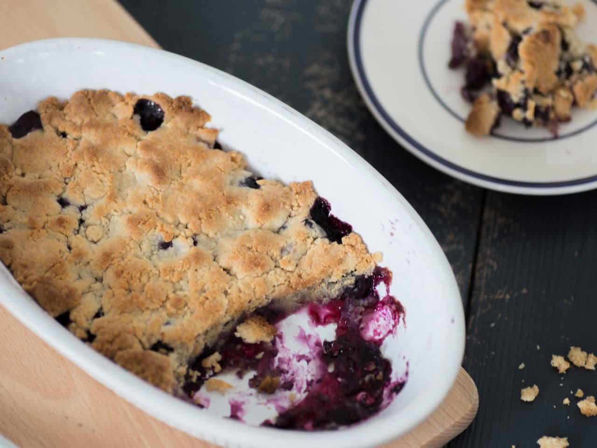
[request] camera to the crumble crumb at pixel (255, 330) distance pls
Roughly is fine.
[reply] 0.53 m from the camera.
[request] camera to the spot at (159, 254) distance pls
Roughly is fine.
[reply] 0.53 m from the camera.
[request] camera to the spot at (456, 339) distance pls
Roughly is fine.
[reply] 0.49 m from the camera.
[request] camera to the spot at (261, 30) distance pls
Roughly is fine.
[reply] 0.73 m from the camera.
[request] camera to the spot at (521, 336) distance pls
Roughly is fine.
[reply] 0.61 m from the camera.
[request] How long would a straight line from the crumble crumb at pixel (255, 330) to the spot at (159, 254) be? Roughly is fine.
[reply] It comes to 0.06 m.
